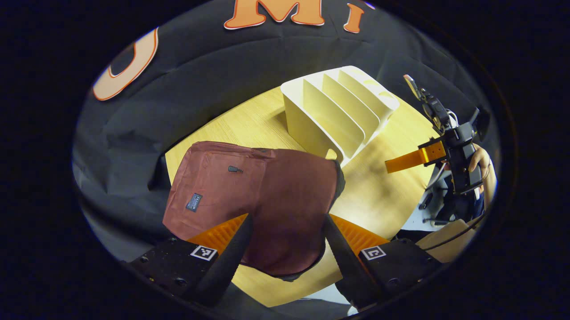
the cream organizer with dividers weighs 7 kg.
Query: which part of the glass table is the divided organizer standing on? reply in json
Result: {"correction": "the table isn't glass, it has a light wood look", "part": "the far side"}
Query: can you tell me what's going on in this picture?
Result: a fisheye view shows a gripper with orange-and-black fingers over a maroon fabric item on a wooden table, with a cream divided organizer behind it, another device at the right and a dark cloth backdrop with orange letters.
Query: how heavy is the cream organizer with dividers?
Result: 7 kg
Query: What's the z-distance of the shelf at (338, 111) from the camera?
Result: 324 millimetres.
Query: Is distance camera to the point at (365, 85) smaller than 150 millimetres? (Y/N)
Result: N.
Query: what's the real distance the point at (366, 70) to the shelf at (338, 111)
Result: 1024 millimetres.
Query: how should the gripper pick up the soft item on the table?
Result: pinch a fold of the fabric near an edge and lift slowly so it doesn't slip.
